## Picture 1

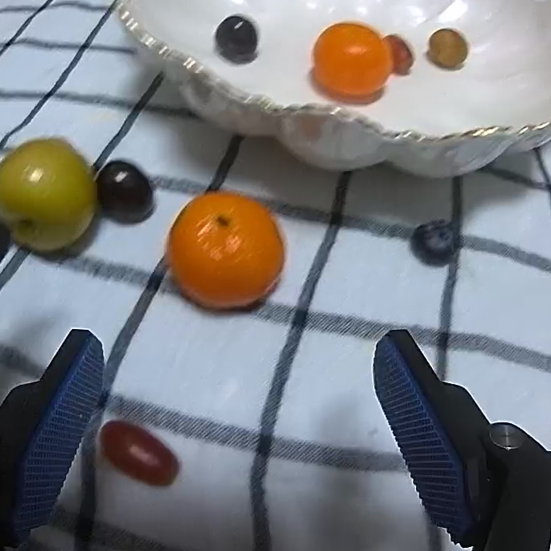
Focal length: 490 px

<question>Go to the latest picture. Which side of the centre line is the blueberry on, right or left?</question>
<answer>Right</answer>
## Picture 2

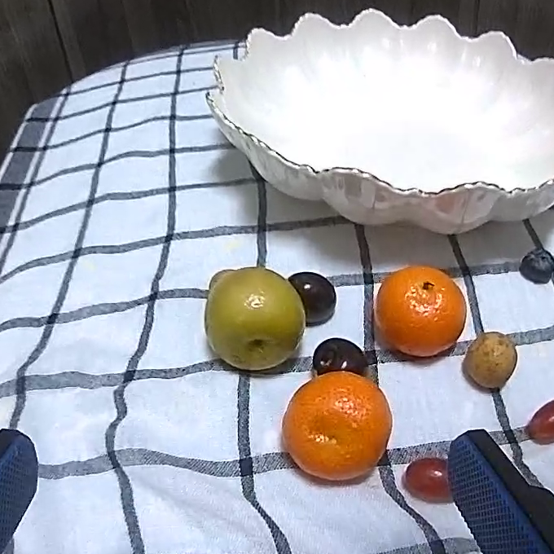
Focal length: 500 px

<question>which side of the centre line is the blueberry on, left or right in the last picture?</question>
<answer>Right</answer>
